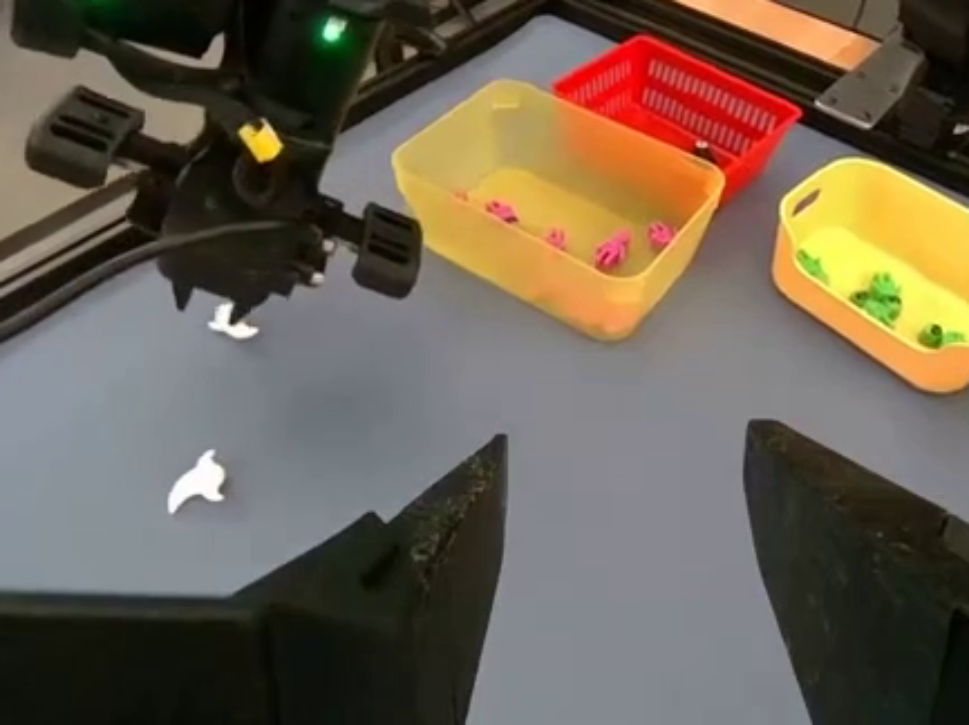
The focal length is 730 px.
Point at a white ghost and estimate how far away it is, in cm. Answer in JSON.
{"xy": [202, 479], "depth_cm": 37.2}
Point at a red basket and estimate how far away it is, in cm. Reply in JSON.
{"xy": [654, 88], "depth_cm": 59.2}
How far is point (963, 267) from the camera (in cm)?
46.3
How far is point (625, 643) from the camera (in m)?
0.34
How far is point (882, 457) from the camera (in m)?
0.40
